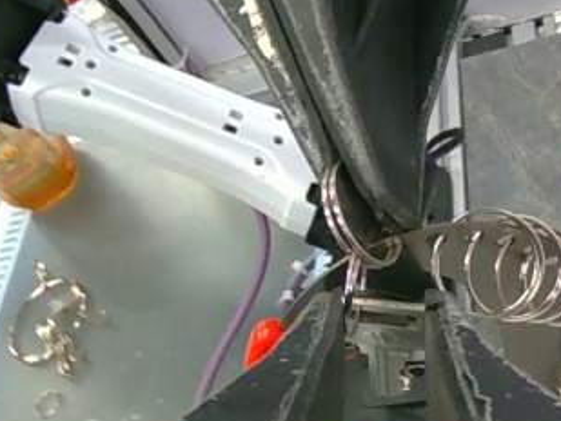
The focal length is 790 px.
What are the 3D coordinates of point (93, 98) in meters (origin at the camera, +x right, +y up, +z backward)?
(-0.108, 0.066, -0.484)

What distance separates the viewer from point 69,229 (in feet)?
2.673

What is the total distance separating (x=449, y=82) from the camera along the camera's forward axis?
0.687m

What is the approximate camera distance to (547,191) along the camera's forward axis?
1.895ft

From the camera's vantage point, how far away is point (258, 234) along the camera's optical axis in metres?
0.686

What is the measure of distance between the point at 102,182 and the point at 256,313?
27.3 cm

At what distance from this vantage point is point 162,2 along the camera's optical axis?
81.0 cm

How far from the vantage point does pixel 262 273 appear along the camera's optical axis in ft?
2.148

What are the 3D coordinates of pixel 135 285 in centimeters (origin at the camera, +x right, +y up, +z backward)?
(-12.6, -6.7, -72.5)

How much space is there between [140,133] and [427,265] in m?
0.352

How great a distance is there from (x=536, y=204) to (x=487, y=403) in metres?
0.518

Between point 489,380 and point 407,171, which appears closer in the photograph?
point 489,380

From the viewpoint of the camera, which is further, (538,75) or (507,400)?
(538,75)

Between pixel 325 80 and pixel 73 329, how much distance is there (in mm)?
617

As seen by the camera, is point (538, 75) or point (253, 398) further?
point (538, 75)

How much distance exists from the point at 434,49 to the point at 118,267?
60.0 centimetres

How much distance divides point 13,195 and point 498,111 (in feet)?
1.599

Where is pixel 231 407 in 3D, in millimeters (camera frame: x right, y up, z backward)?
(-5, -23, -93)

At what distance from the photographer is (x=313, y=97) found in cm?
16.0

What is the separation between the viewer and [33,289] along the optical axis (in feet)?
2.575

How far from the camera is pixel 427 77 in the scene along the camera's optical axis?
0.180 metres

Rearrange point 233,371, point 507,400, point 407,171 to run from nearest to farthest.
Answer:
point 507,400 → point 407,171 → point 233,371

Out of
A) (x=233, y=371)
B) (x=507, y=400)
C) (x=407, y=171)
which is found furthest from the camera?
(x=233, y=371)
